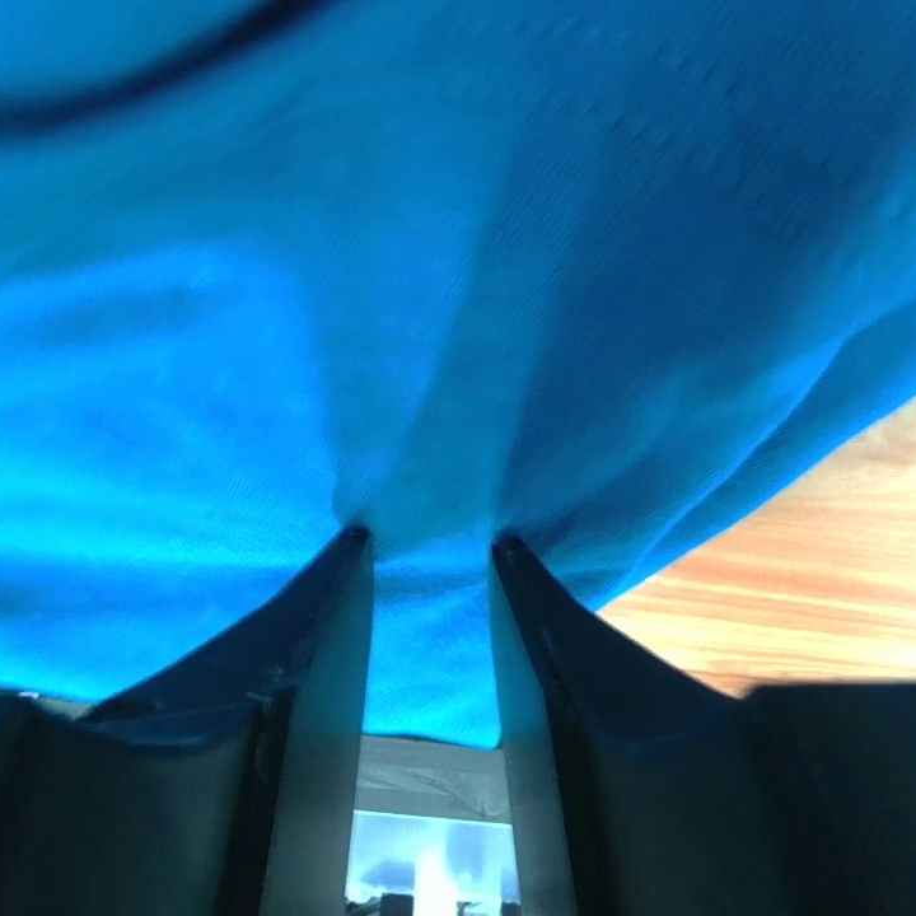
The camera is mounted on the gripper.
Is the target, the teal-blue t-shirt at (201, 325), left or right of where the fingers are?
left
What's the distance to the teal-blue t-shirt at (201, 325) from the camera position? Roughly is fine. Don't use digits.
eleven centimetres
